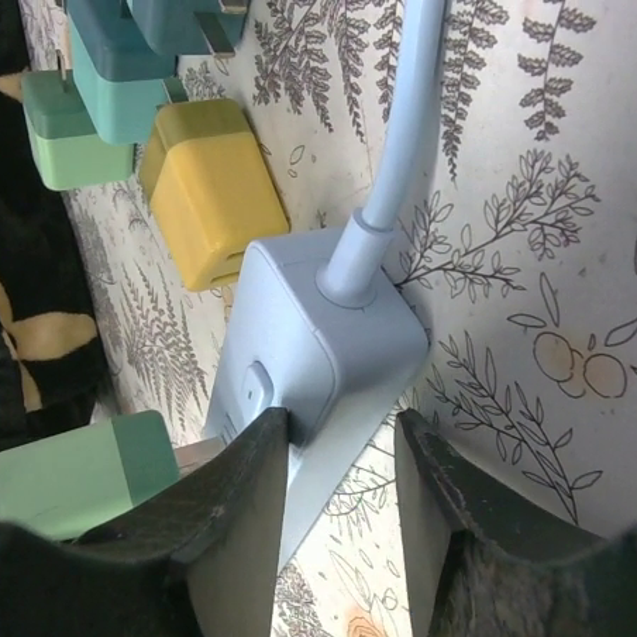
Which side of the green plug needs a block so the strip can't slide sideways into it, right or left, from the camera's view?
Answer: right
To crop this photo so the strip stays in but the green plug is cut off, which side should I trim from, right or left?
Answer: left
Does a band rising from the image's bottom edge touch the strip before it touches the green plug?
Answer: no
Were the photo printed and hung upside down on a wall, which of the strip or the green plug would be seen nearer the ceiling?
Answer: the green plug
